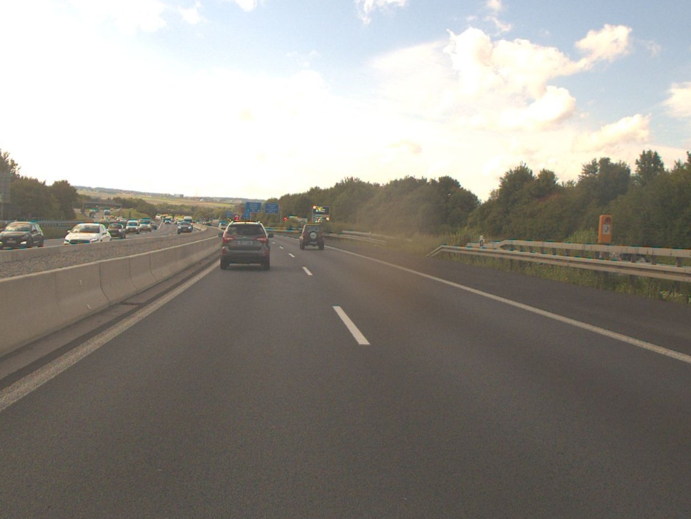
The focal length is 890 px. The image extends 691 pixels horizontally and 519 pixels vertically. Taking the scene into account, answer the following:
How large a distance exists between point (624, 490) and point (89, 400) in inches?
180

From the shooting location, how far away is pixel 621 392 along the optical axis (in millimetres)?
8676

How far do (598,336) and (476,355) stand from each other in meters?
3.03

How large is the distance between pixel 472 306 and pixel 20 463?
13.1 meters

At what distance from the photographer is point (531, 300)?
19.5 metres

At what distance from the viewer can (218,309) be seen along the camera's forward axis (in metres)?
16.7

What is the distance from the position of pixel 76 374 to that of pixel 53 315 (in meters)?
4.18

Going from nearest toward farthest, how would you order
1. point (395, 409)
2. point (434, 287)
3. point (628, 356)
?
point (395, 409)
point (628, 356)
point (434, 287)

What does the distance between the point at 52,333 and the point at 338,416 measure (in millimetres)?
6588

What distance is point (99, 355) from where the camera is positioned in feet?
34.4

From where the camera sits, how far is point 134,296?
19972mm

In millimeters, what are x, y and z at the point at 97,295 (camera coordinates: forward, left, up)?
(16415, 4651, -648)

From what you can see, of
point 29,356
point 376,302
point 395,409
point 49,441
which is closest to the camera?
point 49,441

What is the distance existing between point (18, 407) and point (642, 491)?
194 inches

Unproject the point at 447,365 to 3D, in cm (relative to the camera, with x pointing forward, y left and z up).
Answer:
(1027, -116, -115)

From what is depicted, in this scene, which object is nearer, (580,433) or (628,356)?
(580,433)

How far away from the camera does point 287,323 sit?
48.4 feet

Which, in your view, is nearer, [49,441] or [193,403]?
[49,441]

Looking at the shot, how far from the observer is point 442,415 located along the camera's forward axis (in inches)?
296

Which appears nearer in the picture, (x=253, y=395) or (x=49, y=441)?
(x=49, y=441)

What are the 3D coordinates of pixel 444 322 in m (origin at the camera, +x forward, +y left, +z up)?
(14.88, -1.64, -0.99)

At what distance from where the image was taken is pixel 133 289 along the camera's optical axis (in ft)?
65.8

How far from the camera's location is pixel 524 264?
1410 inches
